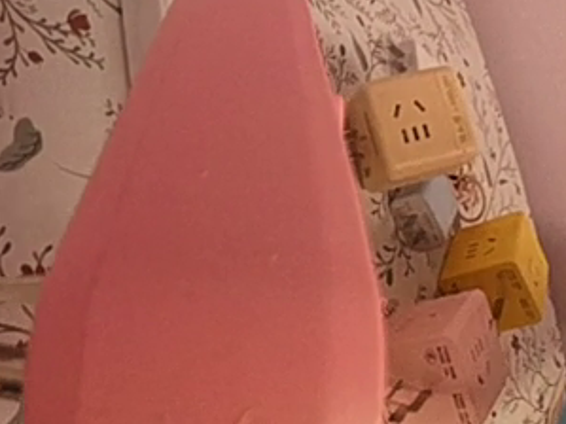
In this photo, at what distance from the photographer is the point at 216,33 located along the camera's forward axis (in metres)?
0.113

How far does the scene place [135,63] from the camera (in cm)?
25.8

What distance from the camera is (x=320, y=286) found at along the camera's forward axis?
0.067 m

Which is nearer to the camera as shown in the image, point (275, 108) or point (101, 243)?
point (101, 243)

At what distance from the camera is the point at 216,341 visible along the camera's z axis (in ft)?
0.206

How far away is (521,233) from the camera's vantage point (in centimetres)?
42.8

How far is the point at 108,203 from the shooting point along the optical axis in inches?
2.80

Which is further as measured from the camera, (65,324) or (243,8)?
(243,8)

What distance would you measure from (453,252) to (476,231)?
0.024 meters

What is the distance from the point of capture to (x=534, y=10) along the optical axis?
687 mm

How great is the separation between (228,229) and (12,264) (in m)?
0.156

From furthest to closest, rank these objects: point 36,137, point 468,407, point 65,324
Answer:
1. point 468,407
2. point 36,137
3. point 65,324

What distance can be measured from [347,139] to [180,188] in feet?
1.025

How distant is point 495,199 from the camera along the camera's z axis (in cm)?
57.8

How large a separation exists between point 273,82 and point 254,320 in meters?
0.045

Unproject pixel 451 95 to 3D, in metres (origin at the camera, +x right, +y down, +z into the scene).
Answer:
(0.095, -0.063, 0.349)

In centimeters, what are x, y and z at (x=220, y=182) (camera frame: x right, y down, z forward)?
(-0.7, -0.3, 7.6)

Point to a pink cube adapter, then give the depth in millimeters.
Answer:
[443, 364], 309 millimeters
